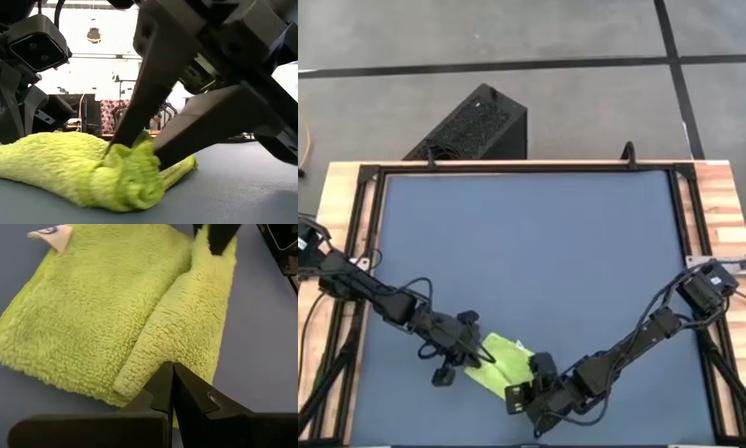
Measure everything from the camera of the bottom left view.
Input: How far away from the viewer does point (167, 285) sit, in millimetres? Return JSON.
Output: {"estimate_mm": 150}
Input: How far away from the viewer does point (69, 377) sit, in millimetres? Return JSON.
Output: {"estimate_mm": 112}
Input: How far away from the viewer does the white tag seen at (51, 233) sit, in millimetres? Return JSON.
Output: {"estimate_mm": 135}
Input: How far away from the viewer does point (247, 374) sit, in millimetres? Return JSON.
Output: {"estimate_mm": 162}
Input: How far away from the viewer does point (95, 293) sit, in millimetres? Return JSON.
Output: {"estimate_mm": 136}
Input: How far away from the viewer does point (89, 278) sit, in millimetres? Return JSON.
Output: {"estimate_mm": 139}
